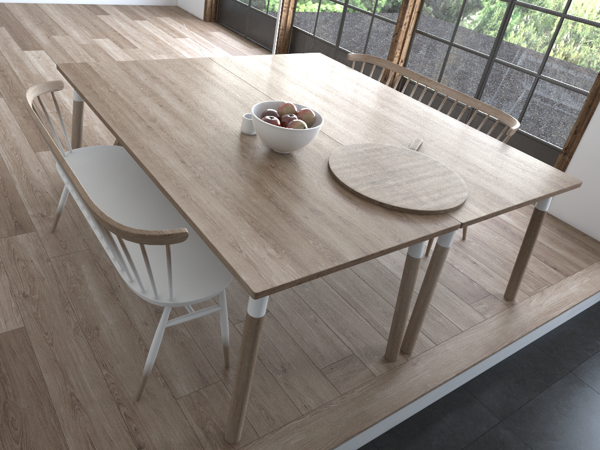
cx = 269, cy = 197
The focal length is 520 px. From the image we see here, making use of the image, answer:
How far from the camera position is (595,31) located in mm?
3452

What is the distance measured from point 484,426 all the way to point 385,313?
0.64 metres

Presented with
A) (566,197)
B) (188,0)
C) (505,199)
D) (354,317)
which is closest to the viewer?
(505,199)

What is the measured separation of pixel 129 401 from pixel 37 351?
1.51 feet

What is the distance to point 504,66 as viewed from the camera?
13.2 feet

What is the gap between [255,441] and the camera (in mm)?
1888

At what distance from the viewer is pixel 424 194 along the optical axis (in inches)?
81.6

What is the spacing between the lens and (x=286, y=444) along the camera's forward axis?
1896mm

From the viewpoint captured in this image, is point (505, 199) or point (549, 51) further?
point (549, 51)

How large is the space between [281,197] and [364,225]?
324 millimetres

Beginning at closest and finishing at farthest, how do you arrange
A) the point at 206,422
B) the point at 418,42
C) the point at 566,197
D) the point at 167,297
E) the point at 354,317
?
the point at 167,297 → the point at 206,422 → the point at 354,317 → the point at 566,197 → the point at 418,42

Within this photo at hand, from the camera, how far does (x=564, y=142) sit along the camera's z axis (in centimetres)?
375

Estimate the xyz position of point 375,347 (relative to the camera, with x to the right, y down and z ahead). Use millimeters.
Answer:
(488, 689, 2380)

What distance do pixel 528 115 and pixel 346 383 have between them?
278 centimetres

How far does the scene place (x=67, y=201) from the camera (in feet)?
9.96

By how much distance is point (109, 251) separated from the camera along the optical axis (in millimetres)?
1979

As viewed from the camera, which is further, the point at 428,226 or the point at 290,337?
the point at 290,337

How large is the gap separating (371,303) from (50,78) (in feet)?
11.8

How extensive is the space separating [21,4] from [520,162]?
657 centimetres

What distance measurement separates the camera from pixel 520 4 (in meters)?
3.82

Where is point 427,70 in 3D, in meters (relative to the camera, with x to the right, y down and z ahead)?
(1.40, -1.13, 4.61)

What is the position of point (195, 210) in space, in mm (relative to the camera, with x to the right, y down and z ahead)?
(-255, 46, 1771)

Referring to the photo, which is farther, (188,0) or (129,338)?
(188,0)
